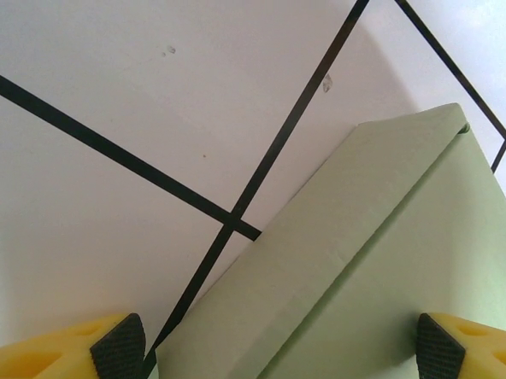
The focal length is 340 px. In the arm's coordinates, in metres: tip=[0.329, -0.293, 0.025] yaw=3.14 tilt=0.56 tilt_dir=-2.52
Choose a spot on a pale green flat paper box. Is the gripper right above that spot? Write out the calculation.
Pale green flat paper box: pixel (367, 282)
Where the gripper would land: (277, 329)
Offset right in the image ≈ 0.014 m
Offset up in the image ≈ 0.018 m
Image right, in the arm's axes = (cos(yaw), sin(yaw)) = (cos(3.14), sin(3.14)) = (-1.000, 0.002)
Image up, in the arm's axes = (-sin(yaw), cos(yaw)) = (-0.002, -1.000)
Move = offset right · image right + offset up · image up = 0.014 · (-1.000, 0.002) + 0.018 · (-0.002, -1.000) = (-0.014, -0.018) m
New position = tip + move = (0.329, -0.293) + (-0.014, -0.018) = (0.315, -0.311) m
Distance to move = √((-0.014)² + (-0.018)²) = 0.023 m
Lined up (within 0.02 m)? 0.023 ≥ 0.02, so no
